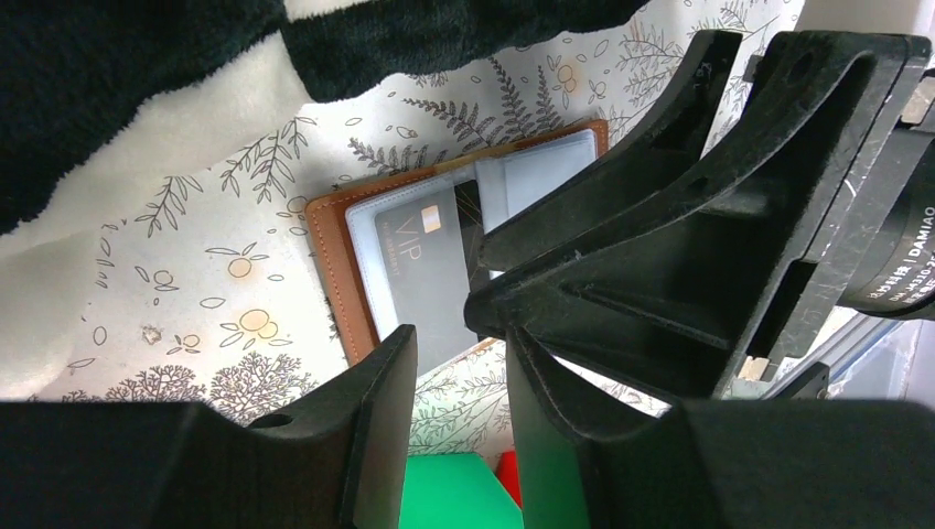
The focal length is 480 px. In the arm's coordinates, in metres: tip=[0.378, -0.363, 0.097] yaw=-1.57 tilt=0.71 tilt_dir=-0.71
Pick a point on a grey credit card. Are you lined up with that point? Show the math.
Grey credit card: pixel (430, 230)
Spot straight below the gripper: (388, 265)
Error right in the picture ≈ 0.021 m
Error up in the picture ≈ 0.013 m
Picture right, in the arm's axes = (cos(yaw), sin(yaw)) = (cos(-1.57), sin(-1.57)) = (0.001, -1.000)
Picture up, in the arm's axes = (-sin(yaw), cos(yaw)) = (1.000, 0.001)
Move = error right * picture right + error up * picture up = 0.021 * (0.001, -1.000) + 0.013 * (1.000, 0.001) = (0.013, -0.021) m
Target = tip + move = (0.378, -0.363) + (0.013, -0.021) = (0.391, -0.384) m
Length of the move = sqrt(0.013^2 + (-0.021)^2) = 0.025 m
Lined up (within 0.02 m)? 0.025 >= 0.02, so no
